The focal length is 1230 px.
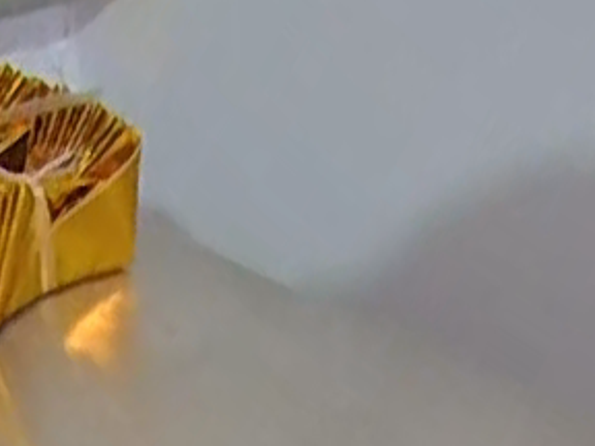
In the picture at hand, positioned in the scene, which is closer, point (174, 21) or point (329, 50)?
point (329, 50)

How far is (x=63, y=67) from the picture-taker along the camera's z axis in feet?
3.327

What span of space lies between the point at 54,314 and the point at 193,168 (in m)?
0.501

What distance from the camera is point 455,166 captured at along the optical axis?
840 millimetres

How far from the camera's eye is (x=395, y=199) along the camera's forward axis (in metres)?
0.946

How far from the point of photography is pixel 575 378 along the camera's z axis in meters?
0.876

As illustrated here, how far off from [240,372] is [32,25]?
572mm

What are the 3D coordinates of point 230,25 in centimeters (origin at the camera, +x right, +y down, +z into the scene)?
(-4.8, -14.0, 88.8)

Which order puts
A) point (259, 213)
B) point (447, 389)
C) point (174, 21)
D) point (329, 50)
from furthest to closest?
point (259, 213)
point (174, 21)
point (329, 50)
point (447, 389)

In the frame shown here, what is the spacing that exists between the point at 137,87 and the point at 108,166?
0.446 meters

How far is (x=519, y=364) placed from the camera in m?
0.901

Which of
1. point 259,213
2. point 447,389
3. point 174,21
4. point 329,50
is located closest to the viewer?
point 447,389

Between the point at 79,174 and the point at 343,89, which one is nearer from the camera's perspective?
the point at 79,174

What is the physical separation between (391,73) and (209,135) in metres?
0.245

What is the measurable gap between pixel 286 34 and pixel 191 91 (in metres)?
0.150

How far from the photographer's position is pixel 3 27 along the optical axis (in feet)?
3.386

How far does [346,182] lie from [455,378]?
455 millimetres

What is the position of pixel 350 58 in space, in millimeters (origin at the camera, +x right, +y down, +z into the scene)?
(35, -109, 832)

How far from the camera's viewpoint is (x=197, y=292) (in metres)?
0.558

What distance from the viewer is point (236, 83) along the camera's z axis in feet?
3.096

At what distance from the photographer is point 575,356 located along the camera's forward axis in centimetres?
86.0

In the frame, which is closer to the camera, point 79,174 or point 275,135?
point 79,174

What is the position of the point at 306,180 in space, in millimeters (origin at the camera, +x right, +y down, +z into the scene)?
(7, -34, 998)
